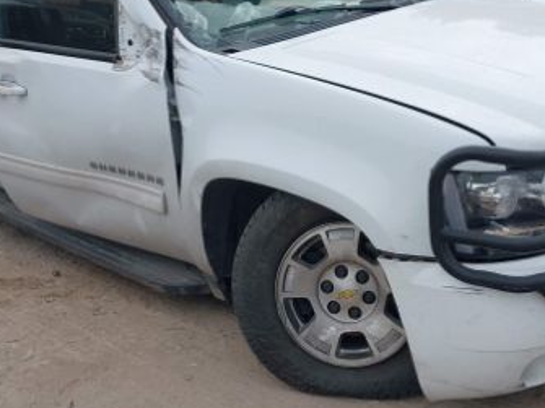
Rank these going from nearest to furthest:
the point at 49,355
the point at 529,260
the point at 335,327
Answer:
the point at 529,260 < the point at 335,327 < the point at 49,355

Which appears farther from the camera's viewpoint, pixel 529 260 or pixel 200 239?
pixel 200 239

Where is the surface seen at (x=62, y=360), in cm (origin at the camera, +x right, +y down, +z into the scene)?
(-82, 61, 346)

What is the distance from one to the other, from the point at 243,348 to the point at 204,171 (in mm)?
832

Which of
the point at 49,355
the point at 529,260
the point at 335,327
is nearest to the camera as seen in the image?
the point at 529,260

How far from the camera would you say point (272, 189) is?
295 cm

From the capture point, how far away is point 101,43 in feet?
11.1

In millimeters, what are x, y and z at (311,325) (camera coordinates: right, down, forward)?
(135, 419, 2998)

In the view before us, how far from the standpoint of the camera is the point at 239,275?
2.98 metres

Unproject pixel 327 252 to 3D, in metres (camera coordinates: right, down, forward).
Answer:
(0.18, 0.16, 2.83)

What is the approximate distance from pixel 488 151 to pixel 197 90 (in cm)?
115

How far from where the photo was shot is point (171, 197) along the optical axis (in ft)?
10.6

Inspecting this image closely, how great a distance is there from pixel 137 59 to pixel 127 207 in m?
0.61

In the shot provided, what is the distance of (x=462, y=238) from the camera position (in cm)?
234

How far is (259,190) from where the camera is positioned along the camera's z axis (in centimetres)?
308

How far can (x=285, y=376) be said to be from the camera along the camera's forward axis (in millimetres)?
3069

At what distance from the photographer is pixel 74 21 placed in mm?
3491

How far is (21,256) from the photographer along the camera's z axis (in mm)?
4603

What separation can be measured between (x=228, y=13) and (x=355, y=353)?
1413 mm

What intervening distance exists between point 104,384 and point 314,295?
903 mm

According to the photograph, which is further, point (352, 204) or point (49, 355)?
point (49, 355)

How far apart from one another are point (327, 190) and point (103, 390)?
4.04ft
